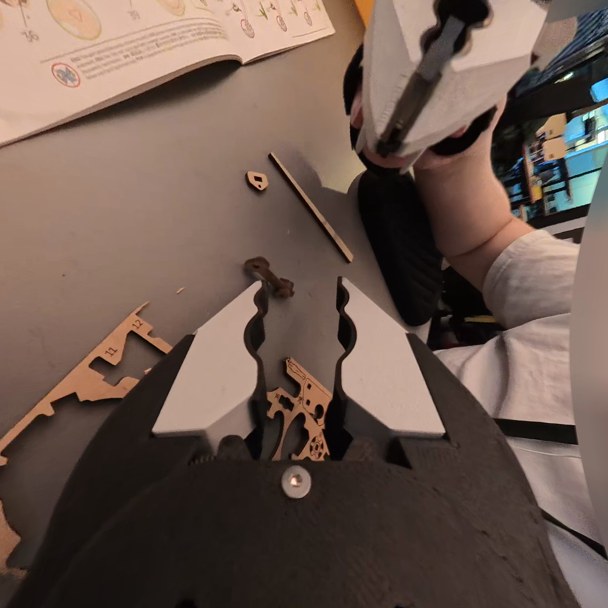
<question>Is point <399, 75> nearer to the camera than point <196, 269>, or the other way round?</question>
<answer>point <399, 75></answer>
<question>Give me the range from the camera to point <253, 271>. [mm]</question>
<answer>150 millimeters</answer>
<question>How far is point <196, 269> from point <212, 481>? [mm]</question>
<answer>101 millimeters</answer>
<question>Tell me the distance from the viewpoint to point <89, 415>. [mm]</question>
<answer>94 millimeters</answer>
